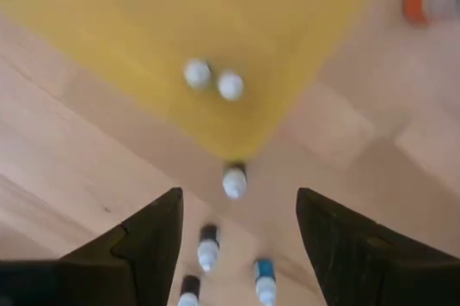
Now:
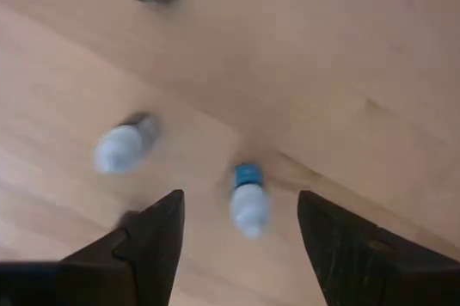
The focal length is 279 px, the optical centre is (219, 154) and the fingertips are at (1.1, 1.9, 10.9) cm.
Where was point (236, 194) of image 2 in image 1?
[259, 282]
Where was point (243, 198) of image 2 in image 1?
[263, 286]
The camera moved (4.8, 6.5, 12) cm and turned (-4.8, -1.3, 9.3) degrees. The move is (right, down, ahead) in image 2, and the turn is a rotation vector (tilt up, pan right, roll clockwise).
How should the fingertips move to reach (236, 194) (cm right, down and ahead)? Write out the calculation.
In image 1: (259, 282)
Lens distortion: small
Corrected for the turn = (259, 282) rotated by (4.8, 1.3, -9.3) degrees = (282, 247)
Parallax in y = 247 - 194 = 53 px
Pixels from centre = 247 - 154 = 93 px
Depth = (focal length * move down - pixels from centre * move ahead) / parallax = (279 * 6.5 - 93 * 12) / 53 = (1813.5 - 1116) / 53 = 697.5 / 53 = 13.2 cm
Right of the camera = (x - centre x) * depth / focal length = (236 - 219) * 13.2 / 279 = 0.8 cm
Down from the camera = (y - centre y) * depth / focal length = (194 - 154) * 13.2 / 279 = 1.9 cm
Offset = (right, down, depth) - fingertips = (0.8, 1.9, 13.2) - (1.1, 1.9, 10.9) = (-0.3, 0.0, 2.3) cm
Would closing now pinch that exact spot? no
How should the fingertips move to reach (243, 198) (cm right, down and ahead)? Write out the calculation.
In image 1: (263, 286)
Lens distortion: small
Corrected for the turn = (263, 286) rotated by (4.8, 1.3, -9.3) degrees = (286, 250)
Parallax in y = 250 - 198 = 52 px
Pixels from centre = 250 - 154 = 96 px
Depth = (focal length * move down - pixels from centre * move ahead) / parallax = (279 * 6.5 - 96 * 12) / 52 = (1813.5 - 1152) / 52 = 661.5 / 52 = 12.7 cm
Right of the camera = (x - centre x) * depth / focal length = (243 - 219) * 12.7 / 279 = 1.1 cm
Down from the camera = (y - centre y) * depth / focal length = (198 - 154) * 12.7 / 279 = 2.0 cm
Offset = (right, down, depth) - fingertips = (1.1, 2.0, 12.7) - (1.1, 1.9, 10.9) = (0.0, 0.1, 1.8) cm
Would closing now pinch that exact spot? no
